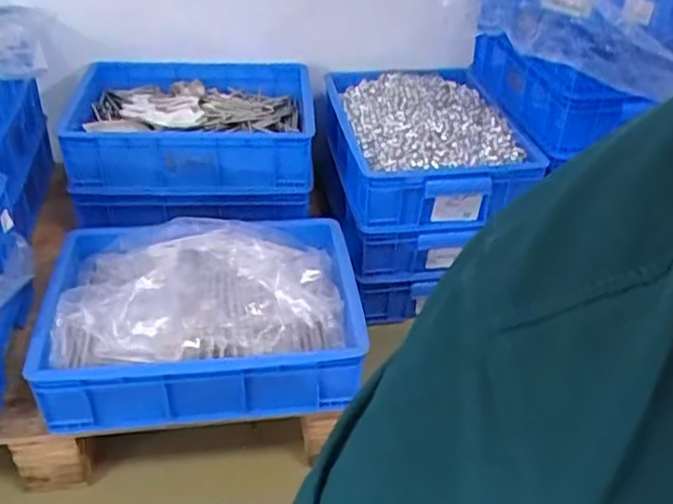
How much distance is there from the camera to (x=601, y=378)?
18.7cm

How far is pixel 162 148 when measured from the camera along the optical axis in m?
1.035

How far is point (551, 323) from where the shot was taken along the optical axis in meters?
0.199

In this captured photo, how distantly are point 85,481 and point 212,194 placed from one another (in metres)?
0.459

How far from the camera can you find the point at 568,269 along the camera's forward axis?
0.200 meters

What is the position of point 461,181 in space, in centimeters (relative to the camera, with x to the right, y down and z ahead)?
(19.9, -11.2, 106.6)

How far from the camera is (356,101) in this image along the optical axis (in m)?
1.286

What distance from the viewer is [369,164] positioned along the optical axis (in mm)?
1089

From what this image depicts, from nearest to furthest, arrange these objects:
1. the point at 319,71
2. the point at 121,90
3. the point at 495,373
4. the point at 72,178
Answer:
the point at 495,373 → the point at 72,178 → the point at 121,90 → the point at 319,71

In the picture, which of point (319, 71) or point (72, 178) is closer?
point (72, 178)

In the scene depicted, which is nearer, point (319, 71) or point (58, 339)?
point (58, 339)

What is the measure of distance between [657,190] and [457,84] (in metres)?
1.176

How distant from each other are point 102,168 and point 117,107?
149 mm

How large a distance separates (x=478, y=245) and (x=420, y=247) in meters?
0.873

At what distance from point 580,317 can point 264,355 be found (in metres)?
0.639

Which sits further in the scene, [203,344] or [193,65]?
[193,65]

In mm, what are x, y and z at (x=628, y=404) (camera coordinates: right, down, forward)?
(79, 41, 180)

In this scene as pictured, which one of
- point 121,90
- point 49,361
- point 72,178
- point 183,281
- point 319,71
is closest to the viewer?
point 49,361

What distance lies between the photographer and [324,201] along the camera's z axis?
1.206 metres

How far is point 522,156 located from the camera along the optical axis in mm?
1089

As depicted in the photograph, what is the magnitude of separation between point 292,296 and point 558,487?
673mm

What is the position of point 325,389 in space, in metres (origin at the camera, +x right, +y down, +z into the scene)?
(-0.013, 0.176, 0.854)

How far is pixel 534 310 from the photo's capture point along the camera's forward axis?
0.202 m
